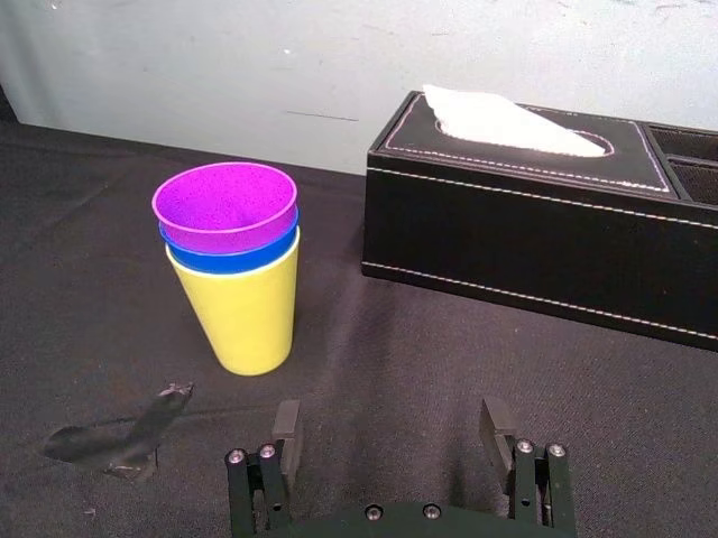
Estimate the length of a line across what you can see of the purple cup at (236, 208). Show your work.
Real span ≈ 6.2 cm
Edge pixels: (153, 208), (296, 208)
Apparent span = 296 - 153 = 143 px
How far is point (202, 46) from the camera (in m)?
0.669
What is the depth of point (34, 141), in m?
0.478
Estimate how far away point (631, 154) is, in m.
0.273
